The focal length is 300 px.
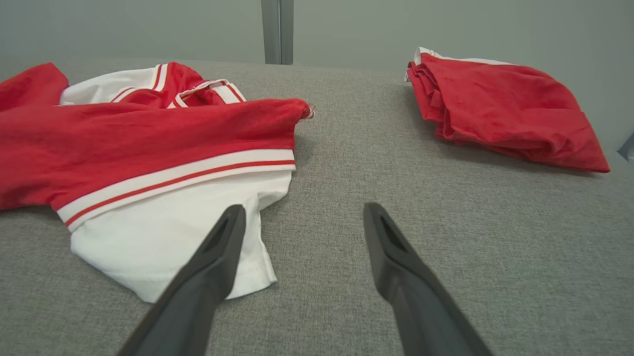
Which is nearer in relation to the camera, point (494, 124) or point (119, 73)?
point (494, 124)

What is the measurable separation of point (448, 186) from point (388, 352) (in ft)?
0.447

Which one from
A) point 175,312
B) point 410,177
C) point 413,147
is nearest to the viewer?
point 175,312

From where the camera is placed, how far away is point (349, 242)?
0.196 meters

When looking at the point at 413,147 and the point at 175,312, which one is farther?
the point at 413,147

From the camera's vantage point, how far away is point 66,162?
0.615 ft

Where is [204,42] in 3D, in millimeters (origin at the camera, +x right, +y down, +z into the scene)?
(-272, -330, 714)

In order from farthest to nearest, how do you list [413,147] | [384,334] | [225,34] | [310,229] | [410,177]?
[225,34] → [413,147] → [410,177] → [310,229] → [384,334]

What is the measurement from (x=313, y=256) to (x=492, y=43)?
73.6 cm

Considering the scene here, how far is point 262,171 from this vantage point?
0.221m

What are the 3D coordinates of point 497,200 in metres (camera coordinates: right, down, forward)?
(0.135, 0.017, 0.234)

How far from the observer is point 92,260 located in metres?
0.160

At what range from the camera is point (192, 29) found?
695mm

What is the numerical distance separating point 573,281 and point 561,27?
723mm

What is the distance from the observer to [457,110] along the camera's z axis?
0.251 m

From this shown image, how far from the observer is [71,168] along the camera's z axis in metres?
0.187

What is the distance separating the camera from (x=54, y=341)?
14.4 cm

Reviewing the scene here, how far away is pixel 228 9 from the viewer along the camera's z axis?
2.192 ft

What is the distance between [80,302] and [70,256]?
34 millimetres

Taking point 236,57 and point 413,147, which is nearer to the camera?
point 413,147

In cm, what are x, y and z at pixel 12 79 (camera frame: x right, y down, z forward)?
(-30.4, -10.0, 27.0)

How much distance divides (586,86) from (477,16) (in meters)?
0.341
